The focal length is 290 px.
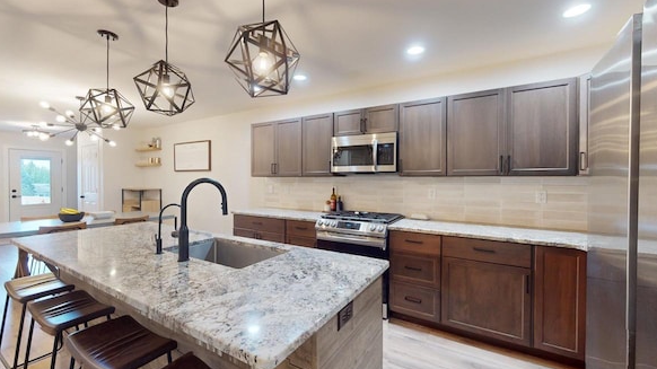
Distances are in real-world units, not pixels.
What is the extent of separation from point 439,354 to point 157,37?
3.33 m

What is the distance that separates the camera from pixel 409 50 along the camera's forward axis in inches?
97.9

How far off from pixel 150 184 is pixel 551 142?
686 cm

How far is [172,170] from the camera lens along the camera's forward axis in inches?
226

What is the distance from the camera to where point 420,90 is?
3.15m

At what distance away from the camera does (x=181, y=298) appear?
1.05 metres

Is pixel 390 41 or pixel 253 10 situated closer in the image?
pixel 253 10

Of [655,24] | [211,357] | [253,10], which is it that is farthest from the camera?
[253,10]

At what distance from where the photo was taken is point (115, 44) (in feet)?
7.83

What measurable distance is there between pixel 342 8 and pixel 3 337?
3.78 m

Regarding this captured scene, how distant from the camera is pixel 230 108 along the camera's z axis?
4500 mm

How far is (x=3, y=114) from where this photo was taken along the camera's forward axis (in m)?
4.78

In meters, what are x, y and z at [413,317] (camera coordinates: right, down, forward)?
(0.80, 1.24, 2.69)

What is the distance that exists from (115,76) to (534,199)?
4.40 m

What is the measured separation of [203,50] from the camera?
250 centimetres

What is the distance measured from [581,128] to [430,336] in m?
2.07

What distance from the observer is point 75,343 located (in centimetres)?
125

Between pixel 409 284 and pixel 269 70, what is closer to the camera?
pixel 269 70

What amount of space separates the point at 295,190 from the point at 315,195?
36cm

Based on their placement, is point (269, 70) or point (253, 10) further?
point (253, 10)

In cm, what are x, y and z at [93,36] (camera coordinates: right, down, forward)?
(-185, -116, 225)

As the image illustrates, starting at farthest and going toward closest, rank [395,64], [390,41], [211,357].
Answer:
[395,64], [390,41], [211,357]

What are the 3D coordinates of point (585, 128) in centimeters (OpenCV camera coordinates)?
(196, -43, 217)
